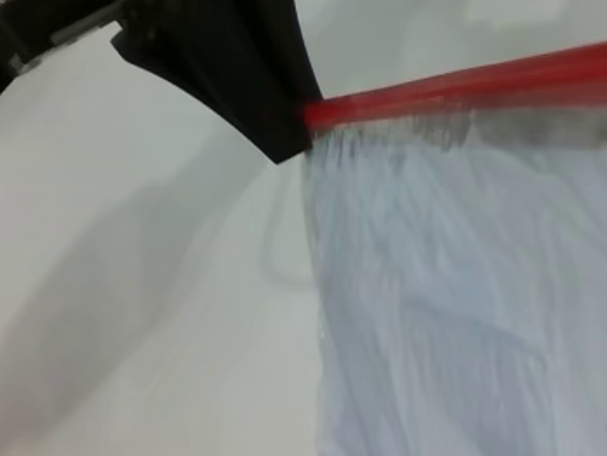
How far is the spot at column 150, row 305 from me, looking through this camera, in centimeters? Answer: The depth is 55.0 cm.
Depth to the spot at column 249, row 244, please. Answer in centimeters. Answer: About 51.7 cm from the camera.
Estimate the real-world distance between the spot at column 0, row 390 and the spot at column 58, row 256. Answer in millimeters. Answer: They're about 82 mm apart.
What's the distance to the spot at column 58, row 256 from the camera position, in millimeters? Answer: It's 634 mm away.
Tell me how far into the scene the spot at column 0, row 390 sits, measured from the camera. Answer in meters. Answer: 0.608 m or so.
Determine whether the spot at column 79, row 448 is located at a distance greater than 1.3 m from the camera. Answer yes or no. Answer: No
